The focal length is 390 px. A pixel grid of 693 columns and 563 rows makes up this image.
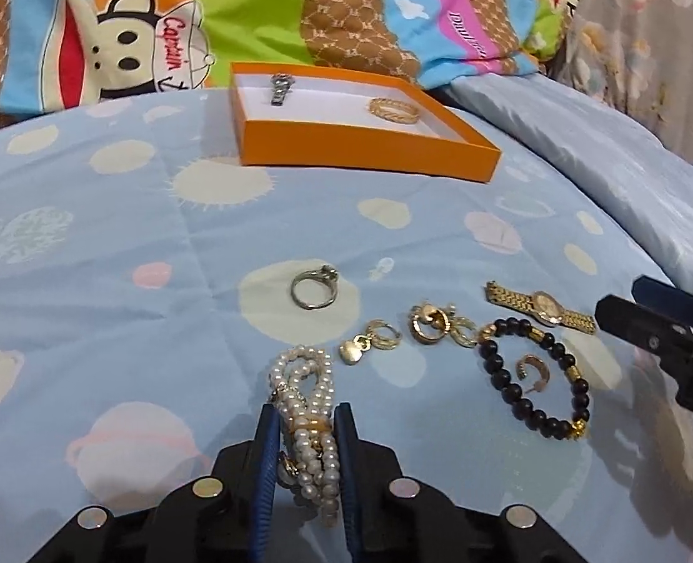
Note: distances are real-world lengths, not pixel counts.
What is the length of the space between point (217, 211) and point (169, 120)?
149mm

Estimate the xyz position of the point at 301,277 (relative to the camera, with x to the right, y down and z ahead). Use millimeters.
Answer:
(-21, -2, 177)

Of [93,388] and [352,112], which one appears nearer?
[93,388]

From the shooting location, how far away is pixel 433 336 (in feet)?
0.55

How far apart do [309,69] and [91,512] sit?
0.44 metres

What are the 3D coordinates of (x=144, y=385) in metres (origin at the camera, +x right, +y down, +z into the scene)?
(-0.072, 0.037, 0.122)

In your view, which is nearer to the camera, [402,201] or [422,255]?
[422,255]

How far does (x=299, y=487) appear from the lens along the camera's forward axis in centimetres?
10.9

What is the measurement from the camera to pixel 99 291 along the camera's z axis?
0.15 meters

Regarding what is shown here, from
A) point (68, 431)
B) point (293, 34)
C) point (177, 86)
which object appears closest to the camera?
point (68, 431)

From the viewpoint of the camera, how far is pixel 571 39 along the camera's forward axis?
32.98 inches

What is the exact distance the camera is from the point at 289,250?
190mm

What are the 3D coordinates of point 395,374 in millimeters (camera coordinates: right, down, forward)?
(20, 37, 151)

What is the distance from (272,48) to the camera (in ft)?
1.44

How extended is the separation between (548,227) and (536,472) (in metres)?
0.21

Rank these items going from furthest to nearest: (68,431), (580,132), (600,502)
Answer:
(580,132) → (600,502) → (68,431)

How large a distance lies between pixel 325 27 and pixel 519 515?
56.8 centimetres

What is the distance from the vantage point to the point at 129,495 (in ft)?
0.30

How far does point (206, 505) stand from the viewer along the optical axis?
63mm

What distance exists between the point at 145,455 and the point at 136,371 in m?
0.03

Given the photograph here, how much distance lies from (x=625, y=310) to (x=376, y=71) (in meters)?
0.45

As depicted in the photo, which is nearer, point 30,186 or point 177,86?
point 30,186

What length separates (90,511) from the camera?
0.05 m
